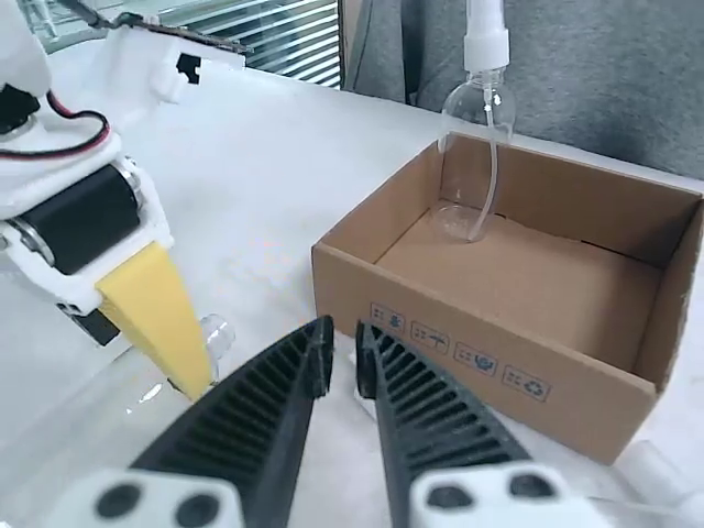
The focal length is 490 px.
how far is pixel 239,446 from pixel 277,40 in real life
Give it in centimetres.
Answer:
98.8 centimetres
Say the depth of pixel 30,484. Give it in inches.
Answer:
7.8 inches
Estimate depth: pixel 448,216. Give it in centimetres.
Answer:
33.7 centimetres
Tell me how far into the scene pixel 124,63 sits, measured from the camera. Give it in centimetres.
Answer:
17.0 centimetres
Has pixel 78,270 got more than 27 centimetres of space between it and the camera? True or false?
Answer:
false
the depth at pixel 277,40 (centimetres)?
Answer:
94.9 centimetres
